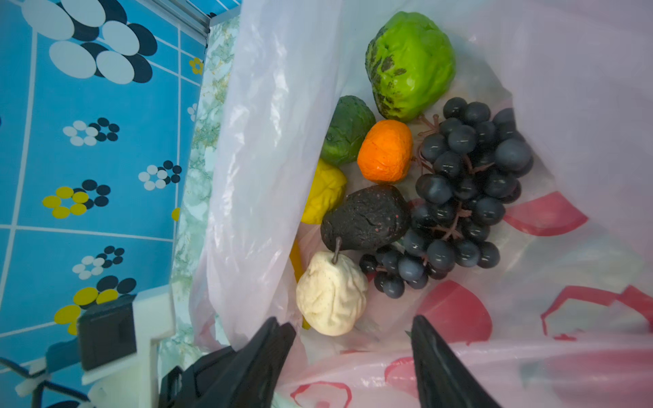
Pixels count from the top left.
> How far to the left or right of where the gripper is pointing is the pale pear?
left 0.7 centimetres
> Would you say the end effector should go up or down, in its camera view, to point directly at the fruits?
up
> To get my fingers lined up with the fruits, which way and how far do I move sideways?
right 3.4 centimetres
> If the gripper moves 30 centimetres in the direction it points, is it still short of the fruits, or not? (Y/N)
N
> Along the tool's pointing axis, how far past the tip is the pale pear?
6.3 centimetres
